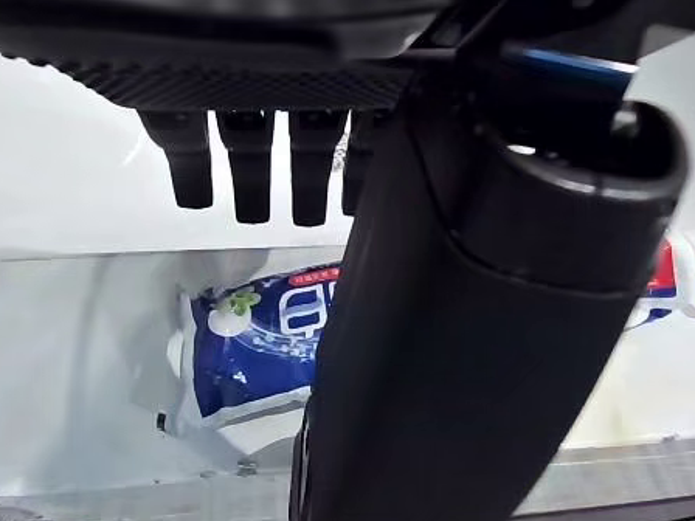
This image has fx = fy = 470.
[request] Can you tell how far the spot at pixel column 157, row 515 is from the camera (m)? Digits only.
[reply] 0.137
[request] Can you tell how far the spot at pixel column 86, row 284 is from the camera (m)? Digits only.
[reply] 0.181
[request] Can you tell how far the spot at pixel column 228, row 64 is from the camera (m)? Digits only.
[reply] 0.057
[request] Can you tell how far the spot at pixel column 535, row 402 is from the camera (m)? Digits only.
[reply] 0.062
